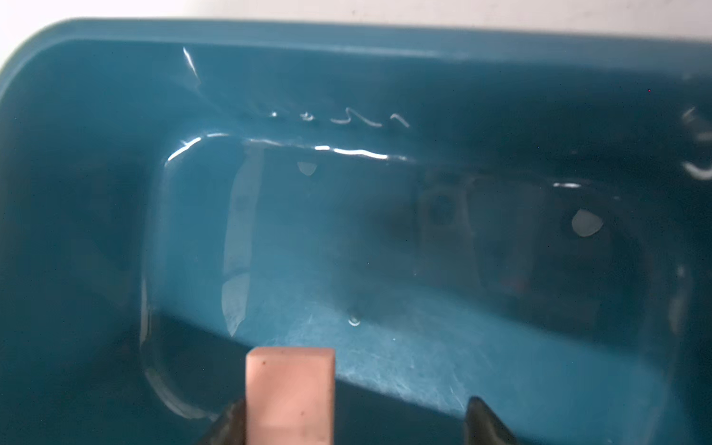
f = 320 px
Relative to the camera, the surface at 453,174 sits at a depth of 0.121 metres.
The distance separating the surface at 130,8 and the surface at 486,257 is roughly 0.207 metres.
Measured point to point, the surface at 653,190 and the surface at 541,208 are 0.030 metres apart.
The distance between the lens and the surface at 130,8 is 0.167 metres.
The surface at 541,208 sits 0.114 metres from the camera.
The distance from the camera to the surface at 171,330 comes out to 0.159 metres.
Looking through the camera, the surface at 486,257 is about 0.121 metres away.
Looking through the camera, the surface at 653,190 is about 0.099 metres away.
